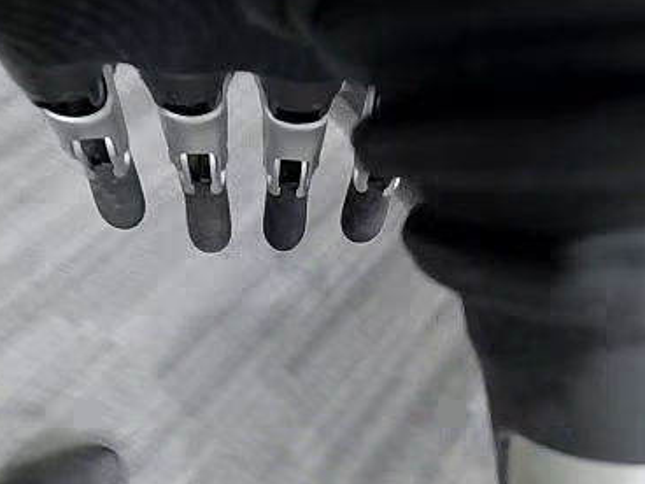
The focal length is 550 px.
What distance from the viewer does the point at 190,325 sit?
0.592 m

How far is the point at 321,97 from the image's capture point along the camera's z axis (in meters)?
0.142

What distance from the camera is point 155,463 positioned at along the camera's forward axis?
0.539 metres

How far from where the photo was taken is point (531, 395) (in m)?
0.073

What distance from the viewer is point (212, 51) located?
86 mm

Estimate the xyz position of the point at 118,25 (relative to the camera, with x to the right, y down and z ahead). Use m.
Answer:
(-0.029, -0.030, 0.080)

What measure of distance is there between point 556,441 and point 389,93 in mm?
51

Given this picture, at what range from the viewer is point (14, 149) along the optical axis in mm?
556

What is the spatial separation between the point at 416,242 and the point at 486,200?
1.3 centimetres

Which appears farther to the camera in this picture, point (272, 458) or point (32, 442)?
point (272, 458)

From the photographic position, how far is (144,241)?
592mm

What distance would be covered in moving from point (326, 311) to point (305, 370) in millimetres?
79

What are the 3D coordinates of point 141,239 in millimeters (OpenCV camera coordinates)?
(-198, -3, 590)

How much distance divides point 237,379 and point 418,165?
0.566 m

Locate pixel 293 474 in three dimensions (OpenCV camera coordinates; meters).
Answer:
(-0.032, 0.265, 0.597)

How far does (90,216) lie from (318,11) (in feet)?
1.844

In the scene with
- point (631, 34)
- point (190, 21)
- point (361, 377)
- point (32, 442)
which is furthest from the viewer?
point (361, 377)

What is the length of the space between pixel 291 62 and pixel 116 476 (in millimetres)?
542

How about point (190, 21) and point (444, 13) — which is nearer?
point (444, 13)

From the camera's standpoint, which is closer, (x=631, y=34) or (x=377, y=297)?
(x=631, y=34)

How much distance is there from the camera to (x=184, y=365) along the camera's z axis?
0.578 meters

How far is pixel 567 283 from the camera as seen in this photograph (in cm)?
6.1

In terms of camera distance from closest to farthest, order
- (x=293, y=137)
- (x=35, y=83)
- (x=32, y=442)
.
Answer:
(x=35, y=83) → (x=293, y=137) → (x=32, y=442)
